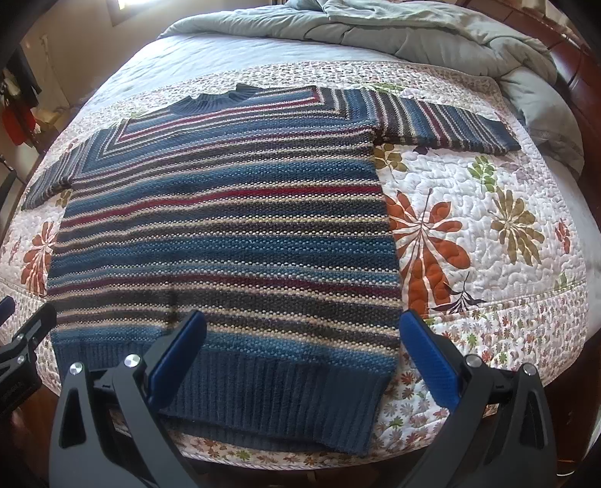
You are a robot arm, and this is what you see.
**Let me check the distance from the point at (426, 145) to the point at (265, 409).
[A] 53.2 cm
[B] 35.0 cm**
B

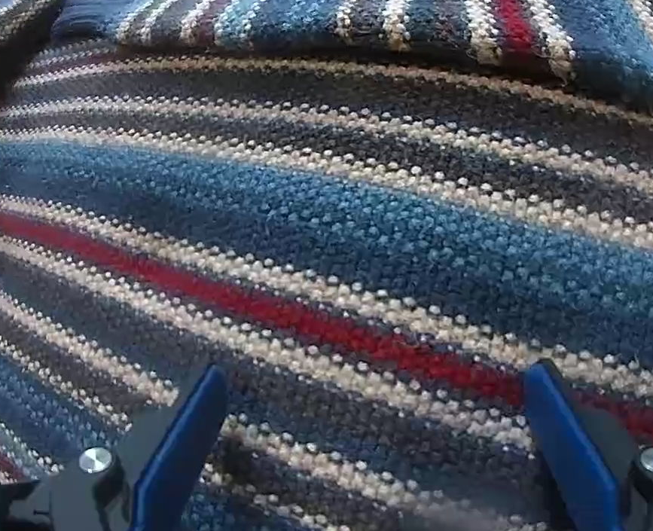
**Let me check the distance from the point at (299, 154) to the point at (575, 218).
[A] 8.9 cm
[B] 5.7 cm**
A

